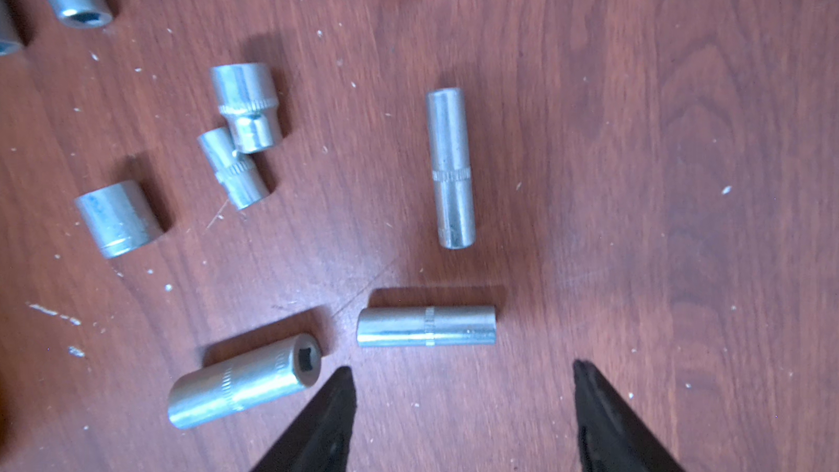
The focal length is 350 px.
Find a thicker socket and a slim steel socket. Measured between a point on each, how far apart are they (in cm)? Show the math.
Thicker socket: pixel (114, 208), depth ~ 10.6 cm
Slim steel socket: pixel (277, 369), depth ~ 11.2 cm
Gap across the image ~ 6.7 cm
Depth gap = 11.2 - 10.6 = 0.6 cm
Total distance = sqrt(gap across the image**2 + depth gap**2) = sqrt(6.7**2 + 0.6**2) = 6.7 cm
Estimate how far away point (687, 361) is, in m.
0.125
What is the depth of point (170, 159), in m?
0.115
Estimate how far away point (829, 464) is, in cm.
13.3
